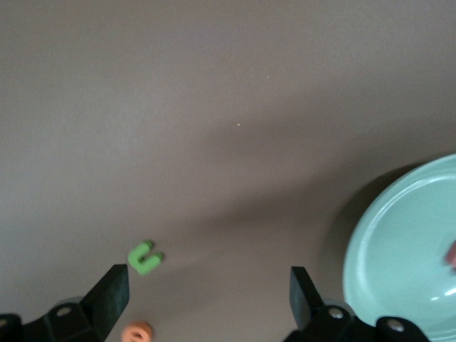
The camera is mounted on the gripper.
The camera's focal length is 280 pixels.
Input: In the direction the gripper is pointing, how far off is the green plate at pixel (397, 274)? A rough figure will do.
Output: 0.08 metres ahead.
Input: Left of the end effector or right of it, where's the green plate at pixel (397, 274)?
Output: Pretty sure it's right.
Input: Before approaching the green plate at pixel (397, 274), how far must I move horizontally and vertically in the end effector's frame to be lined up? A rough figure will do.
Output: Move the gripper 0.16 metres to the right and 0.04 metres down.
